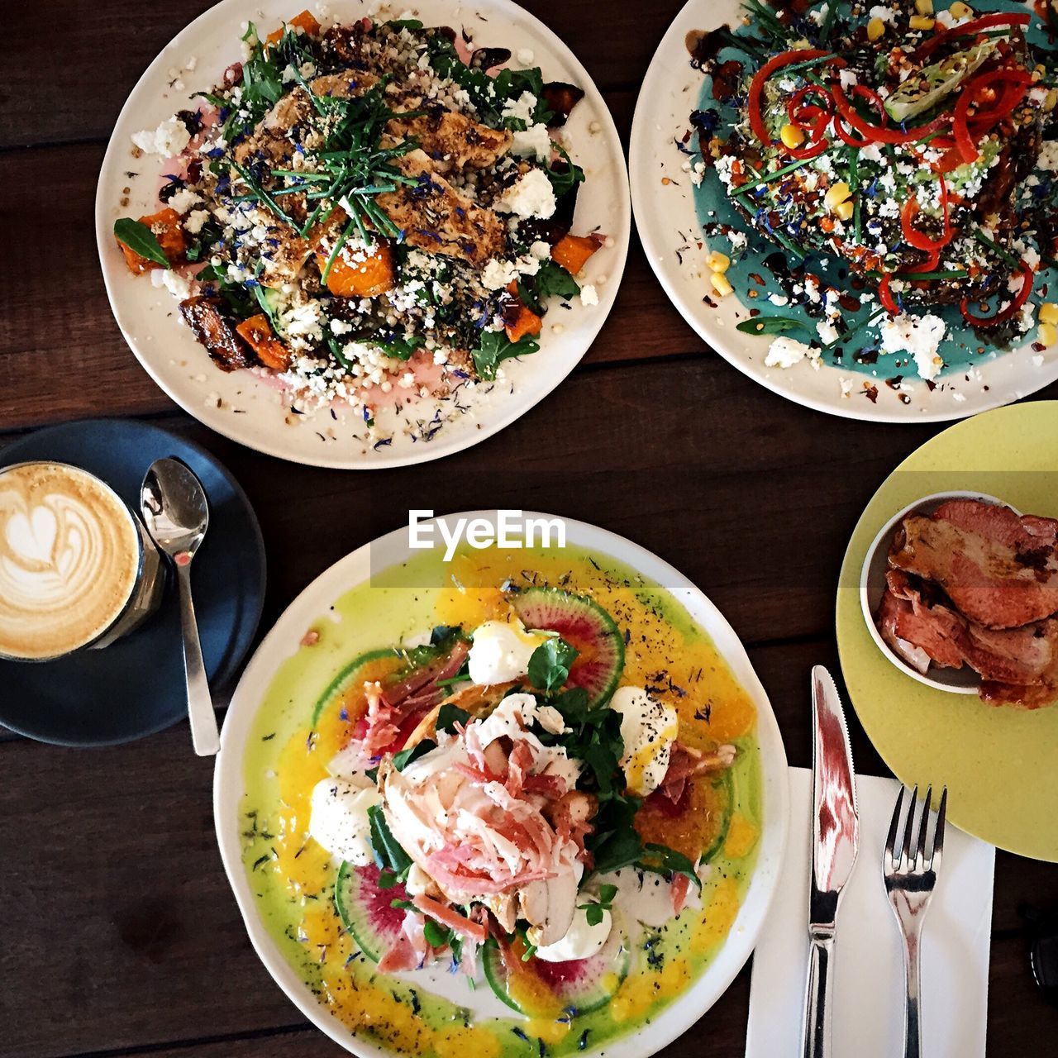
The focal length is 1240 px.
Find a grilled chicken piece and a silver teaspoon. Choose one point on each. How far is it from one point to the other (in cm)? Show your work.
Grilled chicken piece: pixel (297, 116), depth ≈ 54.8 cm
Silver teaspoon: pixel (180, 543), depth ≈ 56.9 cm
Offset across the image ≈ 19.7 cm
Depth offset = 56.9 − 54.8 = 2.1 cm
Total distance = √(offset across the image² + depth offset²) = √(19.7² + 2.1²) = 19.8 cm
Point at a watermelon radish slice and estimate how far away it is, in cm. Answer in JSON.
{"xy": [561, 977], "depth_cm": 58.6}
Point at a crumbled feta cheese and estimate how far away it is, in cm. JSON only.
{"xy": [915, 340], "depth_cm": 59.9}
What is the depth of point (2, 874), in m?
0.60
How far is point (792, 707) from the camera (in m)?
0.61
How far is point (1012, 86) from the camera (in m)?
0.55
